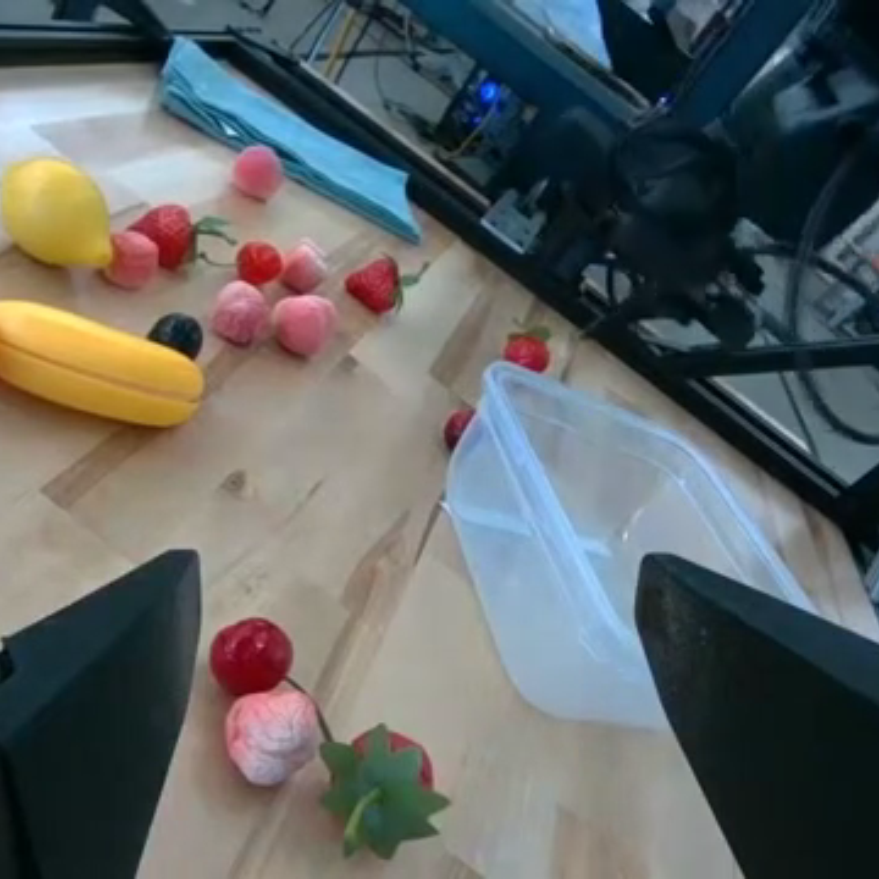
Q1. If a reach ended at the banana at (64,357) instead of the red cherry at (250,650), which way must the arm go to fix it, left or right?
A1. right

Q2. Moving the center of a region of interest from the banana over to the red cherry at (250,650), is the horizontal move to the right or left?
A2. right

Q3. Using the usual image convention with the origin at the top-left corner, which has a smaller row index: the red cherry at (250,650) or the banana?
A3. the banana

